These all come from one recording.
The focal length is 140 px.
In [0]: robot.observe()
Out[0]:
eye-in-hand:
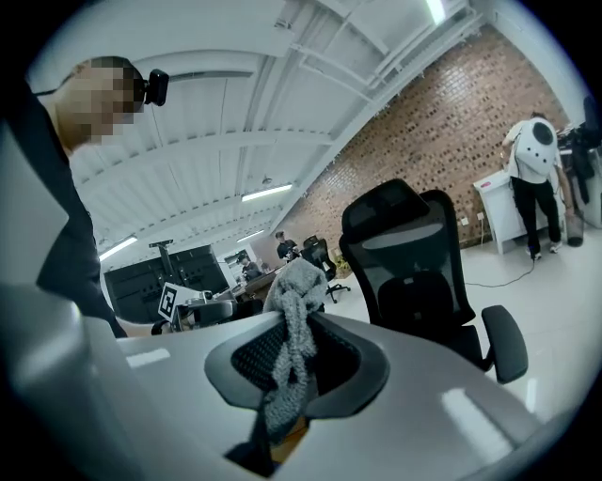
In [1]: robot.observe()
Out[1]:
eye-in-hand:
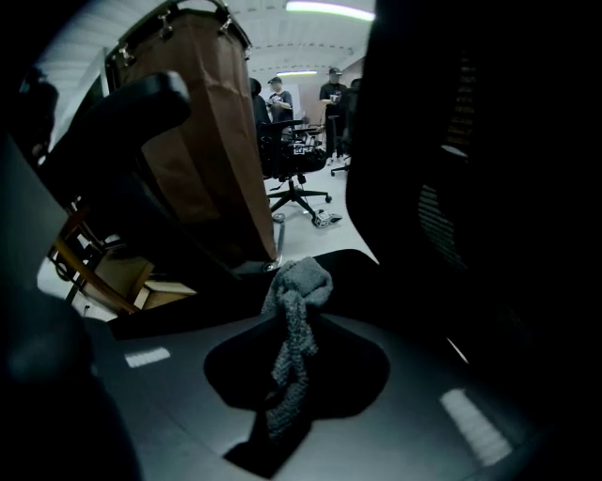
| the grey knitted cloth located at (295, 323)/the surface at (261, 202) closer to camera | the grey knitted cloth located at (295, 323) |
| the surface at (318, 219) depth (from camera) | 1.04 meters |
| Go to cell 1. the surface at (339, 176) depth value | 1.78 meters |
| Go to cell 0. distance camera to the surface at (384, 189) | 0.48 meters |
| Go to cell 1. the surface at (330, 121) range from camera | 1.40 meters |
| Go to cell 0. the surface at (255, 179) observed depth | 2.88 meters |
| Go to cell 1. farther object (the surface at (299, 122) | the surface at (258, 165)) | the surface at (299, 122) |
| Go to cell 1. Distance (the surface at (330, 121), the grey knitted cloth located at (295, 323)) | 2.03 meters |
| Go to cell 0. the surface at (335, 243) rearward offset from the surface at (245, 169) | 1.12 meters |
